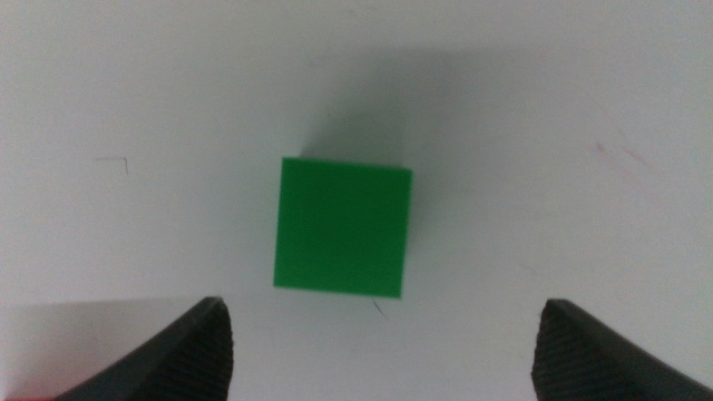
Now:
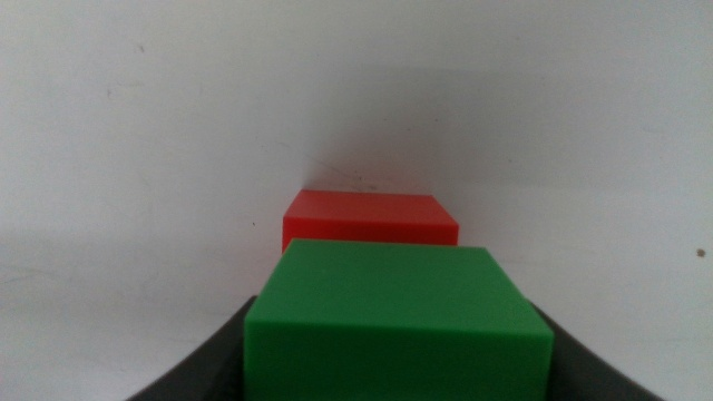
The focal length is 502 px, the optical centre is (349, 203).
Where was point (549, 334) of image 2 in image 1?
on the gripper
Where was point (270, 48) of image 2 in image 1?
out of view
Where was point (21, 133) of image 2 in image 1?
out of view
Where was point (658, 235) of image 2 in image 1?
out of view
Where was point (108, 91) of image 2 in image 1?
out of view
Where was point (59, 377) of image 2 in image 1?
out of view
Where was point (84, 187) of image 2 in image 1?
out of view
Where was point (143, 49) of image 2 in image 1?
out of view
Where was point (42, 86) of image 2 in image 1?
out of view
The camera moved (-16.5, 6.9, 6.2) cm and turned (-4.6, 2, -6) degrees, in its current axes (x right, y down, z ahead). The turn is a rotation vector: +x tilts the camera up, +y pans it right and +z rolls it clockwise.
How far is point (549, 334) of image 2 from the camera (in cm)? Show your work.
In image 1: it moves with the camera, so can't triangulate
Depth: about 8.8 cm
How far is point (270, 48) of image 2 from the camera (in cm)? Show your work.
In image 1: out of view, so can't triangulate
Depth: about 17.6 cm
